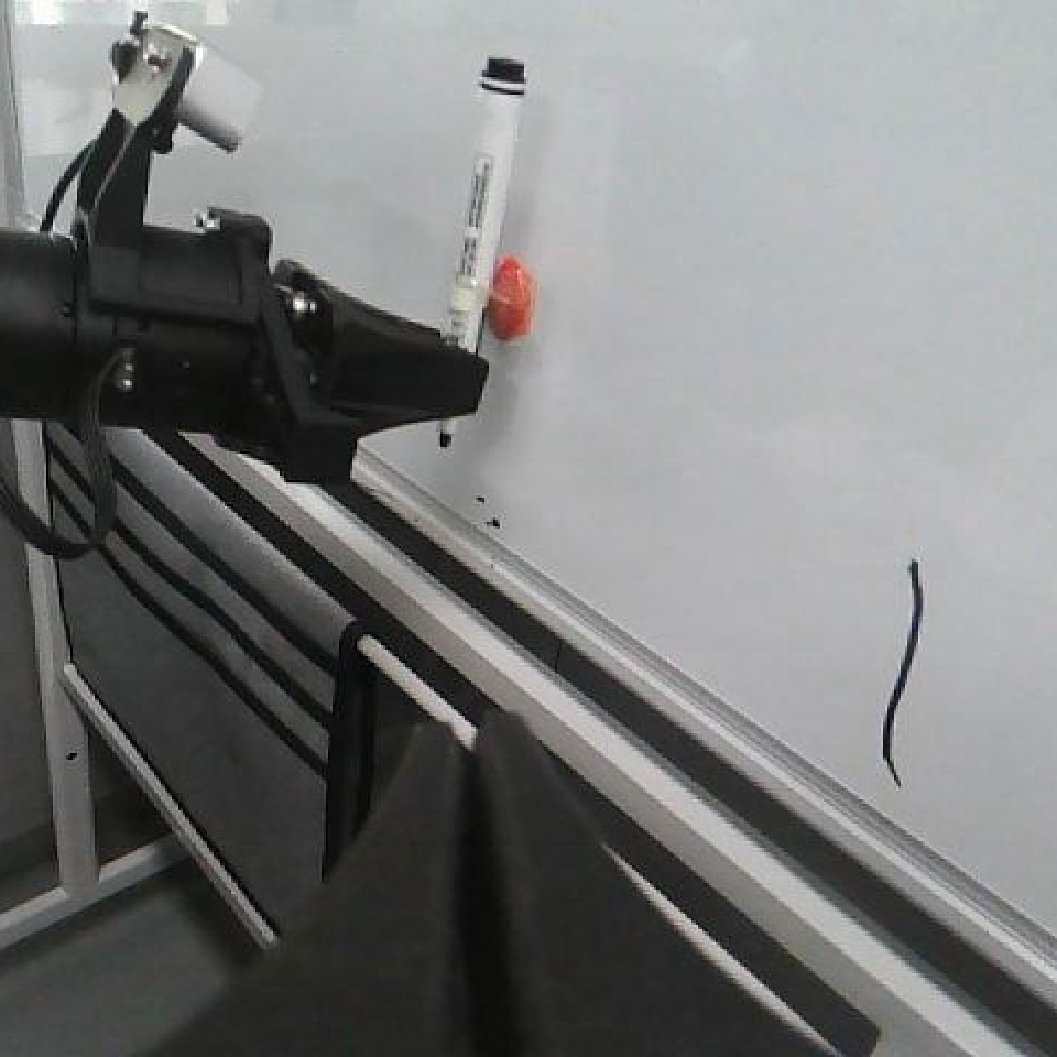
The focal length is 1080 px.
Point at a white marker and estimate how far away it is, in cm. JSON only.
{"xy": [503, 78], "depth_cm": 35.0}
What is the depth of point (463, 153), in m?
0.400
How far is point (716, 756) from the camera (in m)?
0.381
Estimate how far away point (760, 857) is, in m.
0.385
